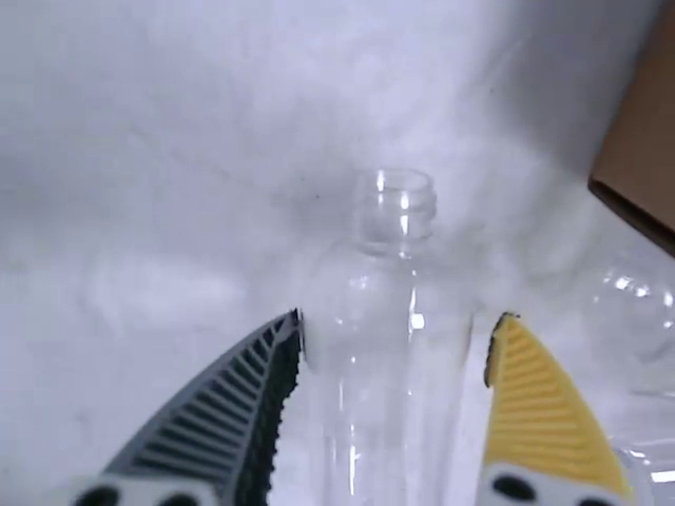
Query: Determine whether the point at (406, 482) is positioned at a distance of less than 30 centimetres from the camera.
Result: yes
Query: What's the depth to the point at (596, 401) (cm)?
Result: The depth is 16.0 centimetres.
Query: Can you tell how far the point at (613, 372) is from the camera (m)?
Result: Roughly 0.155 metres from the viewpoint.
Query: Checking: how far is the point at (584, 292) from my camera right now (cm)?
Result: Roughly 14.2 centimetres from the viewpoint.
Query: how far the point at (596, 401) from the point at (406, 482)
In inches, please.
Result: The distance is about 2.8 inches.
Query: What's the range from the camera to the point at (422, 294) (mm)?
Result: The depth is 138 millimetres.
